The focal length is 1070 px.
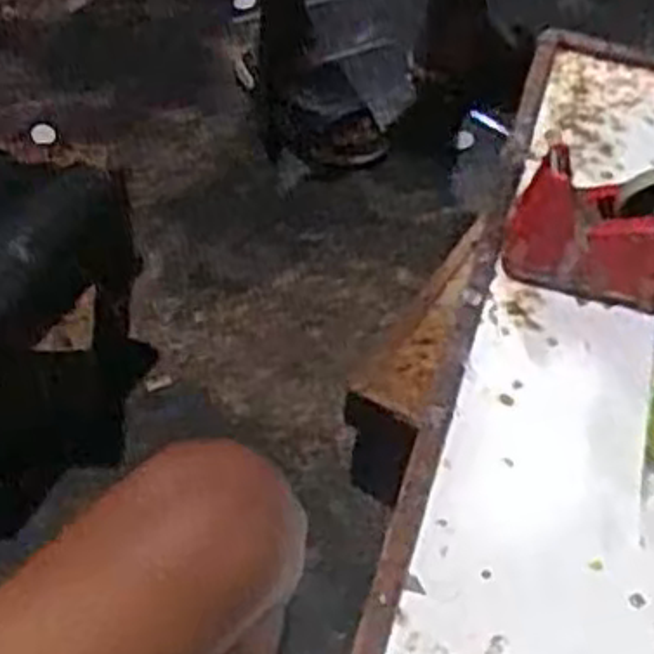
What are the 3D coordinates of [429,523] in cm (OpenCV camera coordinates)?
(7.0, 13.5, 73.2)

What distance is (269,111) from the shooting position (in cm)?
134.8

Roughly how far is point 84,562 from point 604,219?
0.529 m

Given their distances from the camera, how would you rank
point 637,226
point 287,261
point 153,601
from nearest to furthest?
point 153,601, point 637,226, point 287,261

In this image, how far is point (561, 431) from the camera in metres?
0.795

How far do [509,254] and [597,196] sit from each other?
0.081 meters

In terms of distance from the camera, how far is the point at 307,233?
4.322ft

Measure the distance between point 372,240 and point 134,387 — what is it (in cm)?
35.3

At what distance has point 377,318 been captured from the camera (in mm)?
1190

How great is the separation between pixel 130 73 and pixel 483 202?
672mm

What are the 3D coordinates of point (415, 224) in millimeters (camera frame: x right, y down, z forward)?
(106, -122, 1304)

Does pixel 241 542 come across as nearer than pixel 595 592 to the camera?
Yes

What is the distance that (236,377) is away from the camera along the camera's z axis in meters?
1.144

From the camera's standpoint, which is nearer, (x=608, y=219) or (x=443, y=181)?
(x=608, y=219)

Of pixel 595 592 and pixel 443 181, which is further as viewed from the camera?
pixel 443 181

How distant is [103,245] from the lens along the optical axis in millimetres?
1096

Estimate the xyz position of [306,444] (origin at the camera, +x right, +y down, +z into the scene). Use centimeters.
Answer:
(-2.1, 12.0, 108.4)

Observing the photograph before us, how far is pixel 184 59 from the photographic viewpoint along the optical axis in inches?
63.36

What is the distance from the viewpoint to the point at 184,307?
1.194 m

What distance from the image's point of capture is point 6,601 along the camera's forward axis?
0.466 metres

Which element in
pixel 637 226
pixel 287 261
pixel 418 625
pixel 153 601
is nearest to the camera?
pixel 153 601

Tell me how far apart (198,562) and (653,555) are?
0.391 meters

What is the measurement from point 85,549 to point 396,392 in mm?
563
